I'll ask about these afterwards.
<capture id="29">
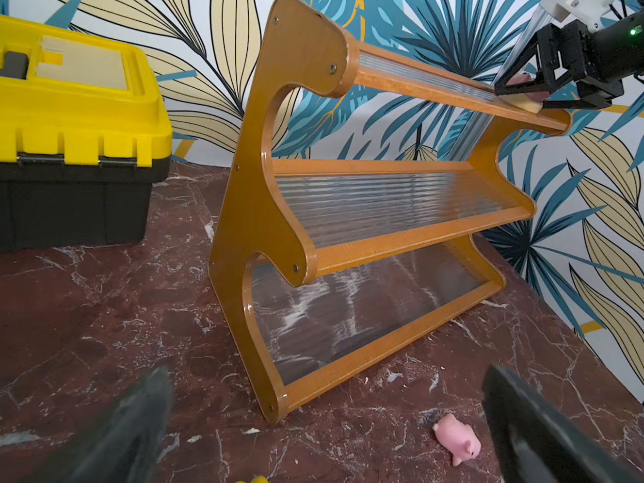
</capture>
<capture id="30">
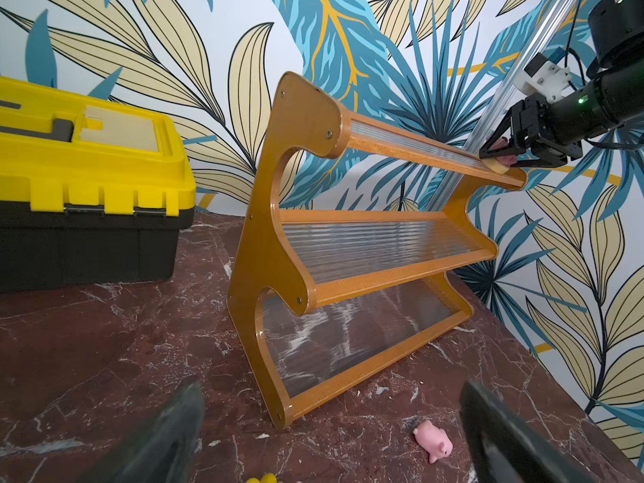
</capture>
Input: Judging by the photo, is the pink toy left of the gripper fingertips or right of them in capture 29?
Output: right
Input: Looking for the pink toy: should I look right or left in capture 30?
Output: right
